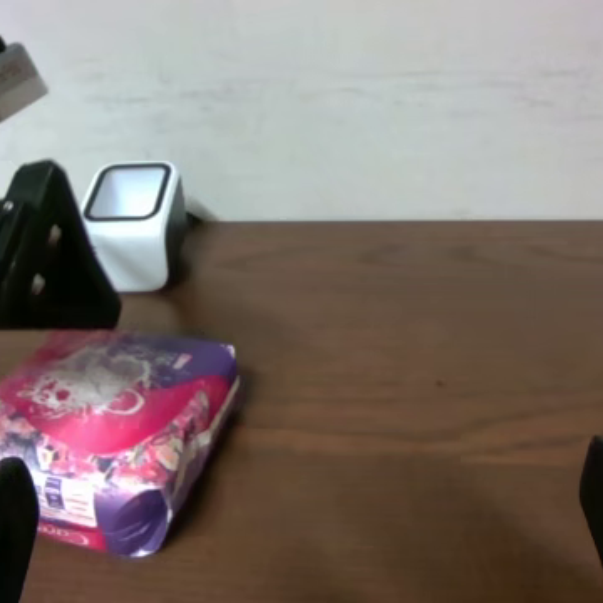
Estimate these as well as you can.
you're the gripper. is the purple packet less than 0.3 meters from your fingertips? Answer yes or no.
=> yes
